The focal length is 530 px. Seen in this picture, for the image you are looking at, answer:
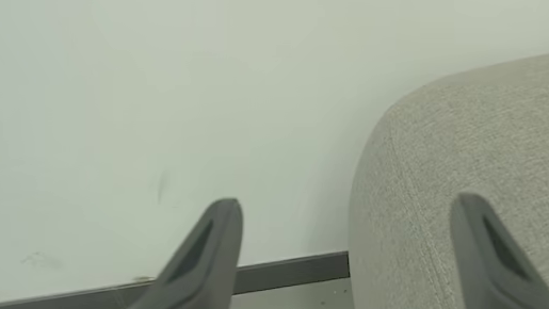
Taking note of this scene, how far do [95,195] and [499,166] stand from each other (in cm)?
45.6

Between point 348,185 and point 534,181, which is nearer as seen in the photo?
point 534,181

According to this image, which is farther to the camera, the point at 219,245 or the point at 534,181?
the point at 534,181

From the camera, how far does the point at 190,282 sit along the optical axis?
8.4cm

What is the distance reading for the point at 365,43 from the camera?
494 millimetres

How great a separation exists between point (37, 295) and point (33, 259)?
0.213 feet

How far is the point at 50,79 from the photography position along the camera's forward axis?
517 mm

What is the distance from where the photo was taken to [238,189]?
0.593 metres

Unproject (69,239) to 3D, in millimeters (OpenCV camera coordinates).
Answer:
(-238, 100, 631)

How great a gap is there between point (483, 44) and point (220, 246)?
1.542 feet

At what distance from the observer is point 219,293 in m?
0.088

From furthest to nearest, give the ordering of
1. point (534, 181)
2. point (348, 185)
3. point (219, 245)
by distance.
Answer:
point (348, 185)
point (534, 181)
point (219, 245)

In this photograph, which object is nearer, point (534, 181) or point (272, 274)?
point (534, 181)

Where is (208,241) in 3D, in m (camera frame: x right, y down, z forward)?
(-0.011, 0.015, 0.094)

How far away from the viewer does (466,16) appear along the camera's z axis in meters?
0.479

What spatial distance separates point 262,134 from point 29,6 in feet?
0.780

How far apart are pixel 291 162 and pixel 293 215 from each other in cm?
7.7

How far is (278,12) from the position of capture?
1.570 ft

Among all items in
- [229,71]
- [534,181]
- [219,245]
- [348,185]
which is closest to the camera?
[219,245]

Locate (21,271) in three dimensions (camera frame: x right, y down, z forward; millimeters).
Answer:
(-308, 144, 661)

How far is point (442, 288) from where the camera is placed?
0.238m

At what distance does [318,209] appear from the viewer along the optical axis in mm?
611

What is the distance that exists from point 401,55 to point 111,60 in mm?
272
